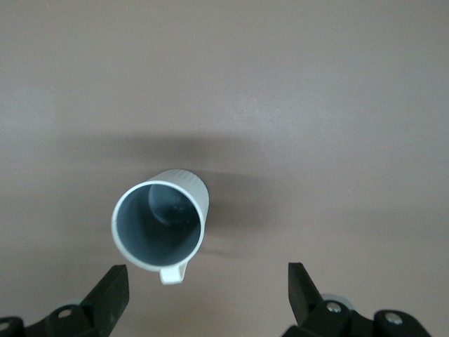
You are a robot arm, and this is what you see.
Prompt: Along the gripper's forward direction, how far do the fingertips have left to the cup seen at (162,225)? Roughly is fine.
Response: Looks like 16 cm.

